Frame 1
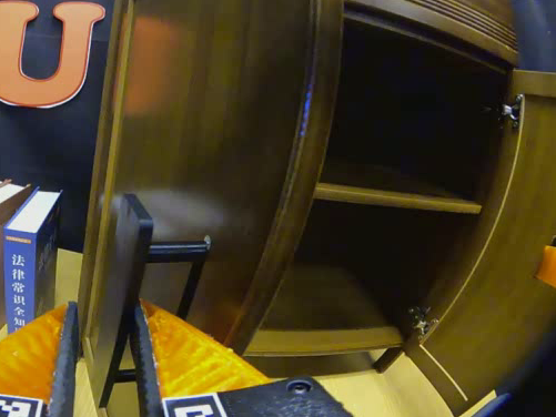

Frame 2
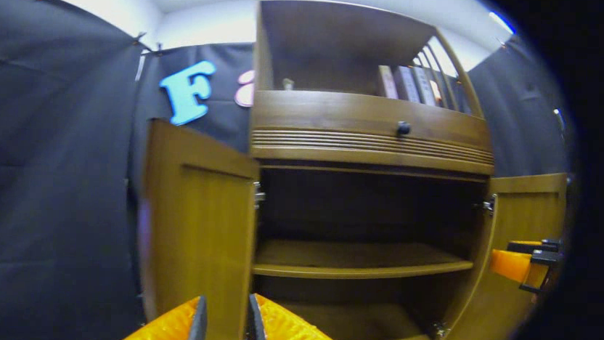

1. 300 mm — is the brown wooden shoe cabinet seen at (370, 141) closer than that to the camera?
nope
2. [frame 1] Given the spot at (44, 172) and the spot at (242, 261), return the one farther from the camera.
the spot at (44, 172)
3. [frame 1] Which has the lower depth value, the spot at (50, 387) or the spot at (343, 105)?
the spot at (50, 387)
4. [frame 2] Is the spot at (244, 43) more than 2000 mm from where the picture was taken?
nope
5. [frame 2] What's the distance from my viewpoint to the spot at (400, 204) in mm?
approximately 770 mm
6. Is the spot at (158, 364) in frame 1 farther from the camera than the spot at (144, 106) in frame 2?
nope
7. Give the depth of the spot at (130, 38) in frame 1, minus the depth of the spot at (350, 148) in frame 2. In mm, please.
-129 mm
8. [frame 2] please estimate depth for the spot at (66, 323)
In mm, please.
approximately 262 mm
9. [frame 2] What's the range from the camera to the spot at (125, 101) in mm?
approximately 693 mm
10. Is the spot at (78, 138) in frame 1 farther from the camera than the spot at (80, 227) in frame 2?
yep
